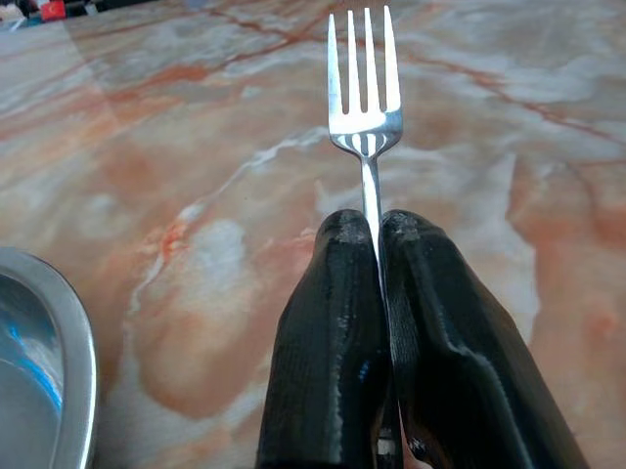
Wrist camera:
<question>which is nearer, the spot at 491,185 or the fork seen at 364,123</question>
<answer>The fork seen at 364,123.</answer>
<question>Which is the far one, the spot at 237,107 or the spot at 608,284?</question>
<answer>The spot at 237,107.</answer>
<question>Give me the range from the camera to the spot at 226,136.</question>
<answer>Roughly 0.275 metres.</answer>
